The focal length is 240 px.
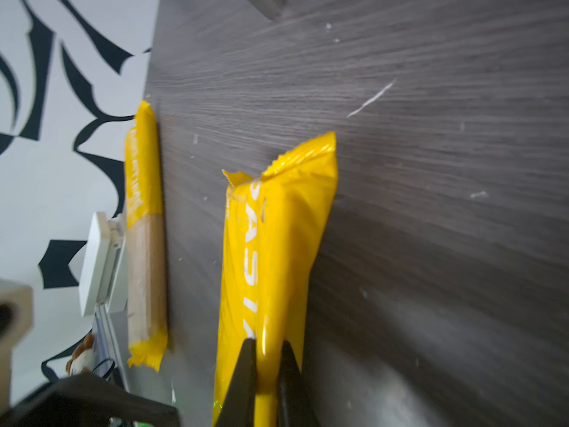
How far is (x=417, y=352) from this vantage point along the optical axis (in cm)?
9.6

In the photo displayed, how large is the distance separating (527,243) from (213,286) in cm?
18.8

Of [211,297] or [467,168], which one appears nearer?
[467,168]

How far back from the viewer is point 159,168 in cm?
31.0

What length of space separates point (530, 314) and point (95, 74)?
0.58 metres

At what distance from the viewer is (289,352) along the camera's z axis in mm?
83

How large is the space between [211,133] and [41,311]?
0.54 m

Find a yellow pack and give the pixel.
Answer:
[278, 237]

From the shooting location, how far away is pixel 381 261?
10.9 centimetres

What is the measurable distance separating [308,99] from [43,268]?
578 millimetres

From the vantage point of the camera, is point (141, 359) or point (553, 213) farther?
point (141, 359)

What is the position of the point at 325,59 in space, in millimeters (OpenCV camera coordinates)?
(23, -83, 141)

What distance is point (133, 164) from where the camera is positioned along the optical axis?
30.9cm

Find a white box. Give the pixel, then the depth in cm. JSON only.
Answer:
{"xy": [97, 266], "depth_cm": 31.9}

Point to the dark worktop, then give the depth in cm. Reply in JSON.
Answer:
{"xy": [463, 185], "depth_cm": 9.2}

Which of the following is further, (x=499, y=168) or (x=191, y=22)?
(x=191, y=22)

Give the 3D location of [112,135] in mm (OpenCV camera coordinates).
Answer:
(-334, -142, 447)

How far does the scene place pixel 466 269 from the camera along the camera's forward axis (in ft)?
0.29

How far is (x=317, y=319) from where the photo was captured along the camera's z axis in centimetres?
12.8

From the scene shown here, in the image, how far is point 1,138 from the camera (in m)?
0.35
